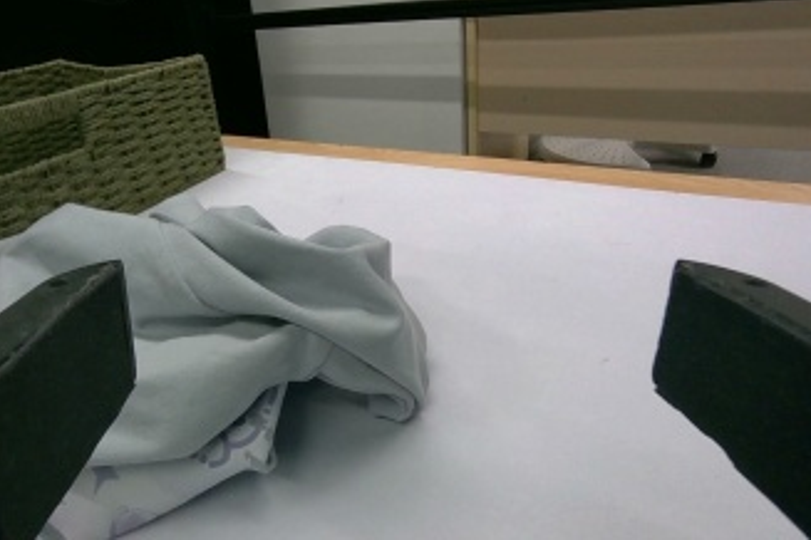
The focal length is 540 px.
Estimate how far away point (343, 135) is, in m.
1.81
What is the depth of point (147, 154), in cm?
49.5
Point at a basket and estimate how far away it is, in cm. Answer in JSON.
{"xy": [65, 105], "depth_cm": 42.3}
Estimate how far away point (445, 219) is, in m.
0.41
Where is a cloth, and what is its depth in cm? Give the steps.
Position in the image: (266, 310)
Opposite edges: (138, 216), (240, 469)
Size in the image = √((240 - 138)² + (469 - 216)²) = 273 px
Real size ≈ 10.8 cm
Depth = focal length × real size / size in the image = 540 × 10.8 / 273 = 21.4 cm
